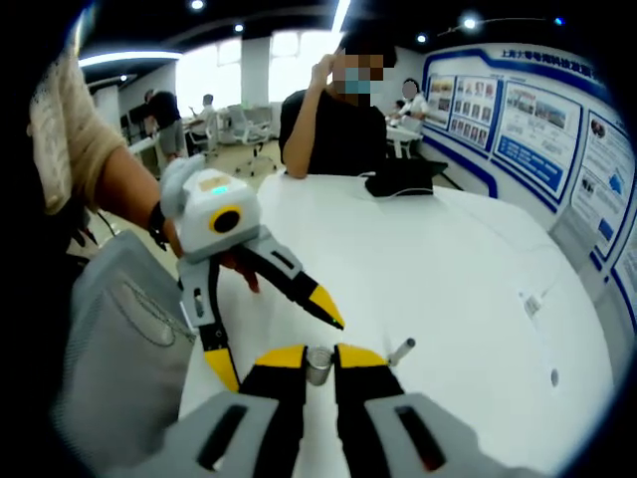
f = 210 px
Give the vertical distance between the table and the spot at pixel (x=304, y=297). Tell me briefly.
The spot at pixel (x=304, y=297) is 8.6 cm above the table.
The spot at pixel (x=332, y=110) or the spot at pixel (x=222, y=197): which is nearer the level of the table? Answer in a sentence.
Of the spot at pixel (x=332, y=110) and the spot at pixel (x=222, y=197), the spot at pixel (x=222, y=197) is lower.
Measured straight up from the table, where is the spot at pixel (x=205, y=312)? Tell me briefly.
The spot at pixel (x=205, y=312) is 10.6 cm above the table.
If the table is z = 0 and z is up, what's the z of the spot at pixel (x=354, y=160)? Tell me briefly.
The spot at pixel (x=354, y=160) is 4.6 cm above the table.
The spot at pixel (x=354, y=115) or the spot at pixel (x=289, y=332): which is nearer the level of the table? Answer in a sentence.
Of the spot at pixel (x=354, y=115) and the spot at pixel (x=289, y=332), the spot at pixel (x=289, y=332) is lower.
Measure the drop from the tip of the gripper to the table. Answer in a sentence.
To bring its tips level with the table, the hand must descend 11.4 cm.
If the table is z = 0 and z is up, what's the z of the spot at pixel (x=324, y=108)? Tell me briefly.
The spot at pixel (x=324, y=108) is 20.9 cm above the table.
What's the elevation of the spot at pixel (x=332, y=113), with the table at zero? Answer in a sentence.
Measured up from the table, the spot at pixel (x=332, y=113) is at 19.5 cm.
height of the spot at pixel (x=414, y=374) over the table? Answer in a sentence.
Measured up from the table, the spot at pixel (x=414, y=374) is at 0.0 cm.
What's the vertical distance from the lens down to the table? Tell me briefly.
The camera is 24.3 cm above the table.
